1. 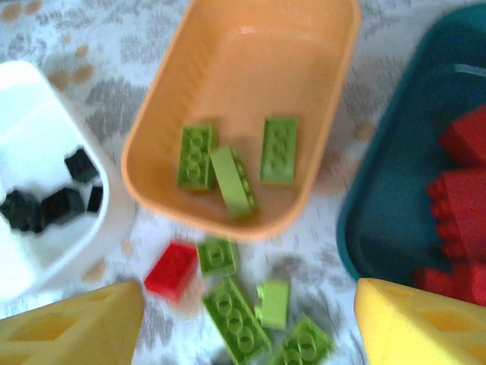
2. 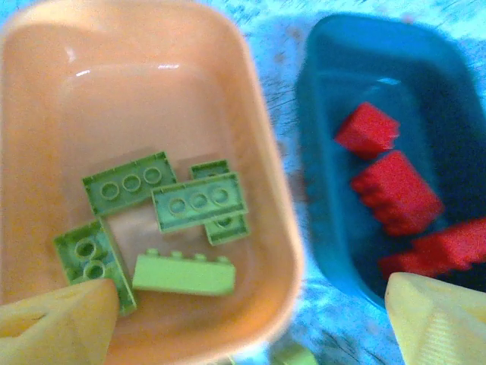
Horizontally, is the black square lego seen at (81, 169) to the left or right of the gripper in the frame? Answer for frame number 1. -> Left.
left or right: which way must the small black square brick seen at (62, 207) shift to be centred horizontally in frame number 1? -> Right.
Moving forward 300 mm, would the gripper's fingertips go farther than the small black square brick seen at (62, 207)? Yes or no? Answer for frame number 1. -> Yes.
